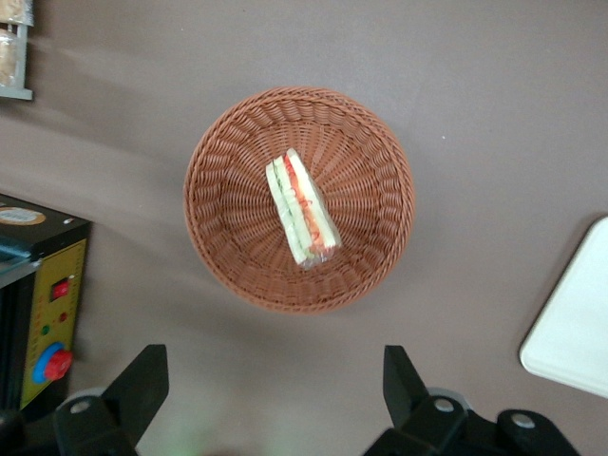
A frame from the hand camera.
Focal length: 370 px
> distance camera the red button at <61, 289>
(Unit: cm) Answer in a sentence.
The red button at <61, 289> sits 50.5 cm from the camera.
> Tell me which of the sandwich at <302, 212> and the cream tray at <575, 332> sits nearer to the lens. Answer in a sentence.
Of the sandwich at <302, 212> and the cream tray at <575, 332>, the one in front from the camera's view is the sandwich.
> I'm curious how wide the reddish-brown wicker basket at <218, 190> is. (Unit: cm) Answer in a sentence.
The width of the reddish-brown wicker basket at <218, 190> is 29.2 cm.
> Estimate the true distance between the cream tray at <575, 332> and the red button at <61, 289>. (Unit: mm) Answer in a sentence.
From the cream tray at <575, 332> to the red button at <61, 289> it is 750 mm.
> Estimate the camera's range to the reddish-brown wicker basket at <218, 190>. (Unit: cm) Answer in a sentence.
The camera is separated from the reddish-brown wicker basket at <218, 190> by 50.7 cm.
